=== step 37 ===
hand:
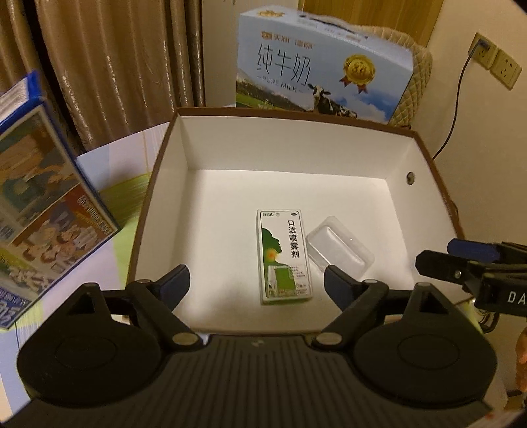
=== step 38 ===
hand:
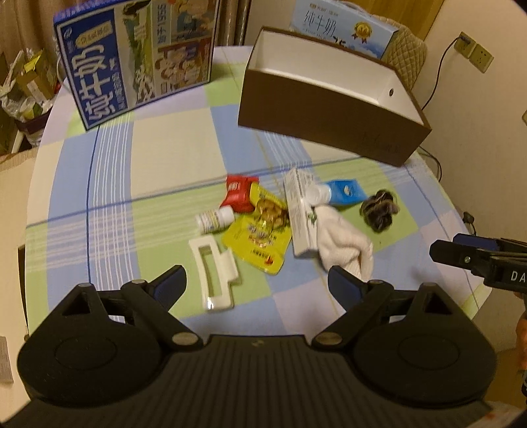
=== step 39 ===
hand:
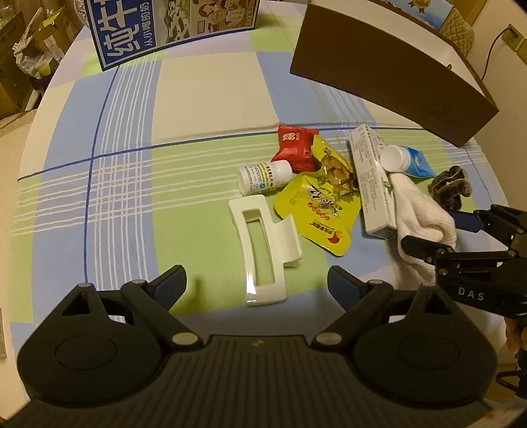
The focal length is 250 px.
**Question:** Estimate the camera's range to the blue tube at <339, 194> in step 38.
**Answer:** 0.336 m

